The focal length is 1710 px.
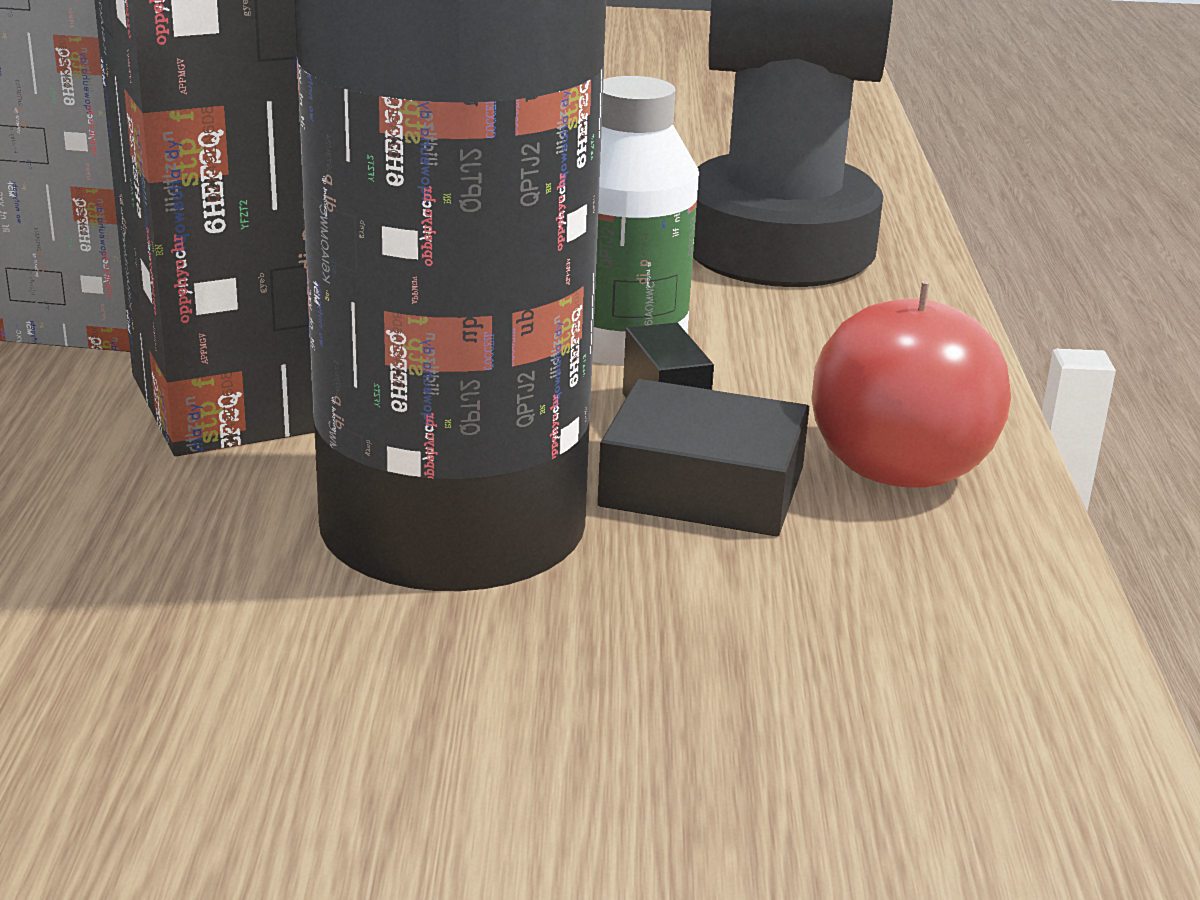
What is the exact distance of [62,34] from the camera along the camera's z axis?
61.1 centimetres

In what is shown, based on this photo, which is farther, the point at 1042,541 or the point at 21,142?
the point at 21,142

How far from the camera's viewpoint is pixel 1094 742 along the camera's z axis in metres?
0.475

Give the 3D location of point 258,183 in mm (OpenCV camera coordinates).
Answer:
(-113, -88, 565)

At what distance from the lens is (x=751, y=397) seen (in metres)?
0.598

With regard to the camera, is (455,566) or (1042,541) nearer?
(455,566)

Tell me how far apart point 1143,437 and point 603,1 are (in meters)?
2.310

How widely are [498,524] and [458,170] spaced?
0.114 meters

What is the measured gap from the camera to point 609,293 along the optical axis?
0.662 meters

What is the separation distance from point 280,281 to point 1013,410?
11.00 inches

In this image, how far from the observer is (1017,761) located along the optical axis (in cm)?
46.6

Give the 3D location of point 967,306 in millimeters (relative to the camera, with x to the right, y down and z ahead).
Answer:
(159, -62, 741)

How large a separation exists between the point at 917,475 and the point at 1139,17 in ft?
15.763

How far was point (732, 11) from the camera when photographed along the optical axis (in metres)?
0.705

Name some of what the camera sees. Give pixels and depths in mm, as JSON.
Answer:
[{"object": "bottle", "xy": [641, 215], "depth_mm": 646}]

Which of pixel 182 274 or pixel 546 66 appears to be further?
pixel 182 274

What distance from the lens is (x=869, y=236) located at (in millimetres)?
758

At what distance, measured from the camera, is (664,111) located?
64.2 centimetres
